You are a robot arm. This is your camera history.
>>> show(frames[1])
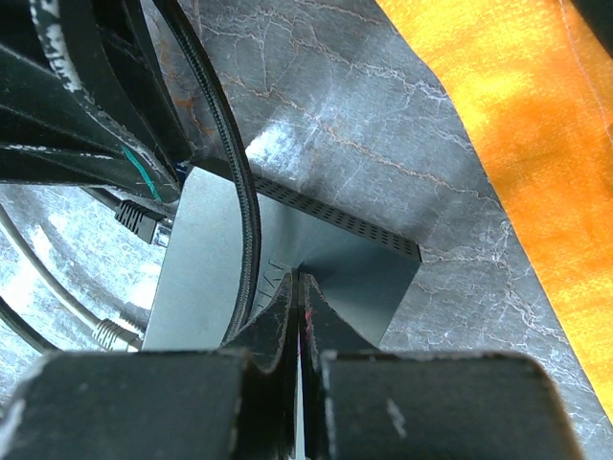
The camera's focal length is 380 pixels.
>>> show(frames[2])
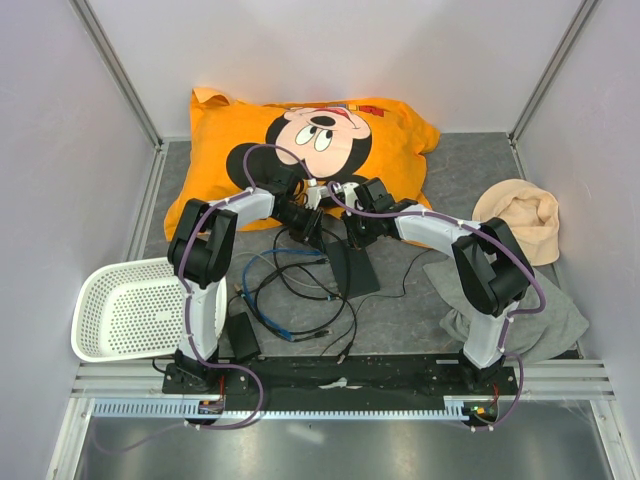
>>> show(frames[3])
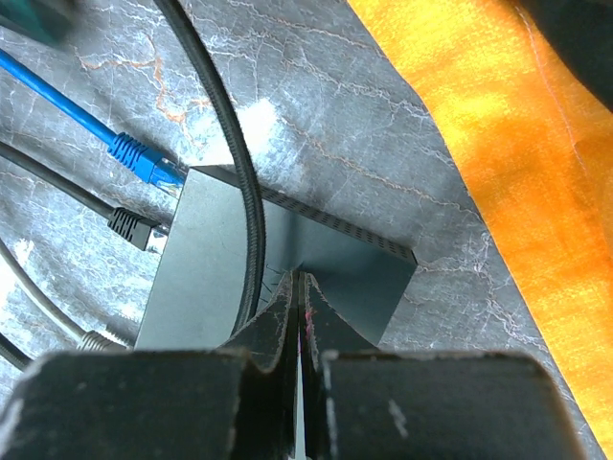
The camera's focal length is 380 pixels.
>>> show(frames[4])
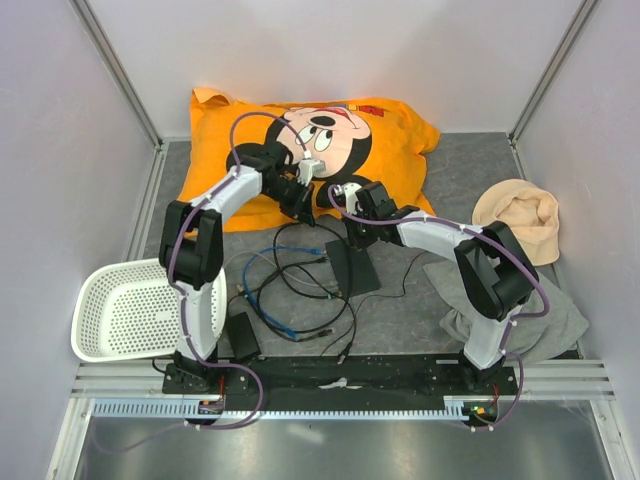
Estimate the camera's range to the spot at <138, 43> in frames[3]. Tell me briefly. 17.0 centimetres, roughly.
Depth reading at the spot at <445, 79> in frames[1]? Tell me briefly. Roughly 14.3 centimetres from the viewpoint.
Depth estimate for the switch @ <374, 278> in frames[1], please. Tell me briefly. Roughly 14.5 centimetres from the viewpoint.
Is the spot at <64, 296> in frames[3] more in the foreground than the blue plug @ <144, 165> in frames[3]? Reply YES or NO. NO
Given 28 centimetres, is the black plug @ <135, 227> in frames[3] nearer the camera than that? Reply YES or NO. YES
